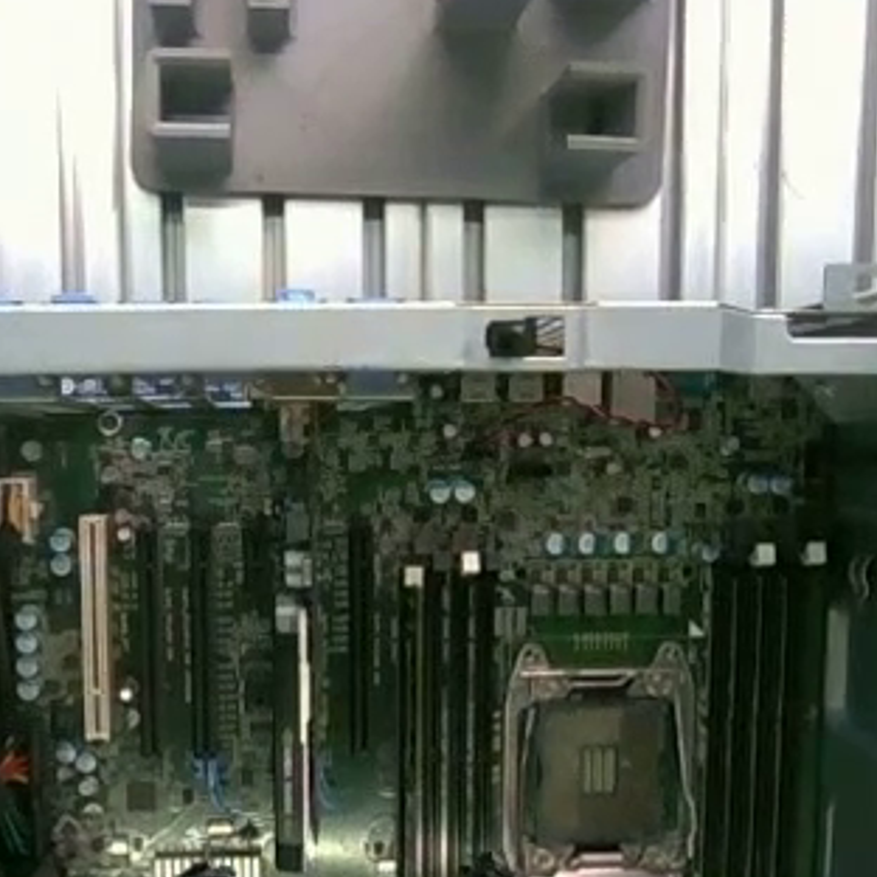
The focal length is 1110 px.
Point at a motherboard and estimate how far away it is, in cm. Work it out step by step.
Location: (338, 645)
Edges: (14, 748), (812, 732)
Apparent size = sqrt((812 - 14)^2 + (748 - 732)^2) = 798 px
Physical size ≈ 31.5 cm
Distance = focal length * physical size / apparent size = 1110 * 31.5 / 798 = 43.8 cm
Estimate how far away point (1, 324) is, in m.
0.27
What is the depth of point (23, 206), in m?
0.44
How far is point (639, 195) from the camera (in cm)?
43.7
